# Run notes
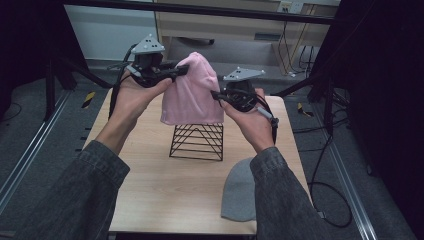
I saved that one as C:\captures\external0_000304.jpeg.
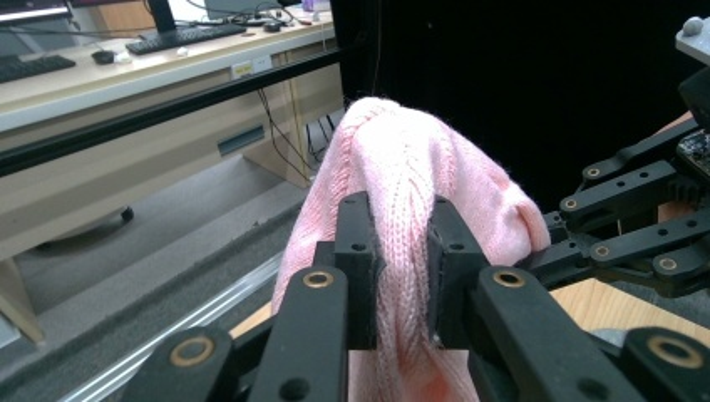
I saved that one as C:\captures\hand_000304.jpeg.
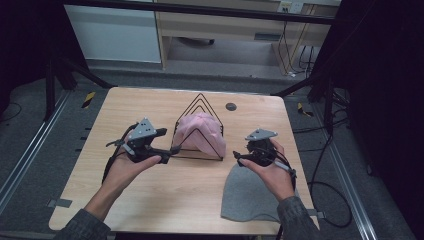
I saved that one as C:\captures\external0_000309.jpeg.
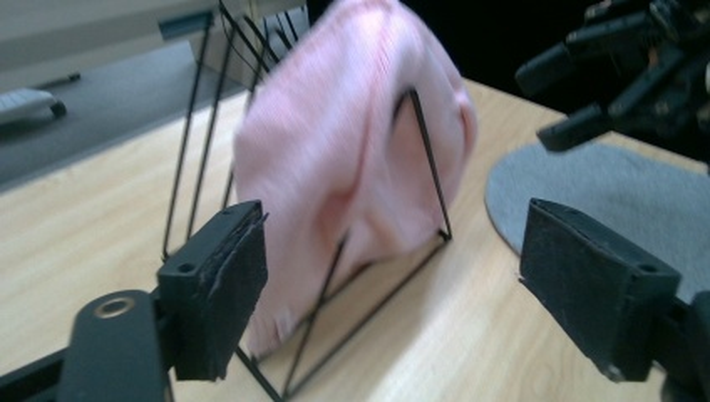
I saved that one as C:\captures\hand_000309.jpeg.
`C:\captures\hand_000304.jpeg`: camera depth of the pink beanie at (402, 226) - 9.1 cm.
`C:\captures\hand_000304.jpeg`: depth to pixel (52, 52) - 130.6 cm.
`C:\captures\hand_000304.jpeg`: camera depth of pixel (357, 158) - 12.2 cm.
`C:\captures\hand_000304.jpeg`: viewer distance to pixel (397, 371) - 8.8 cm.
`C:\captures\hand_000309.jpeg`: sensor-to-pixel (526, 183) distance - 37.6 cm.
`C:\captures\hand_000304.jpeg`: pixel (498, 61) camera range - 113.7 cm.
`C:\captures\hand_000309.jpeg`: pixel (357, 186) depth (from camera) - 17.5 cm.
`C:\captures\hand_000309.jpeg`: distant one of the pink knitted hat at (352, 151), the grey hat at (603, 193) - The grey hat.
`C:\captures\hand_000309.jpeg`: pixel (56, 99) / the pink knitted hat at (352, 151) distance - 183.0 cm.
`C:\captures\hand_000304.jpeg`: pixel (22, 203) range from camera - 103.4 cm.
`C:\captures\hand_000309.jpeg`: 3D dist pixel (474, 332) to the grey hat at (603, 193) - 22.4 cm.
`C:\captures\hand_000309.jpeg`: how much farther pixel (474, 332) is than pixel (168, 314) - 20.1 cm.
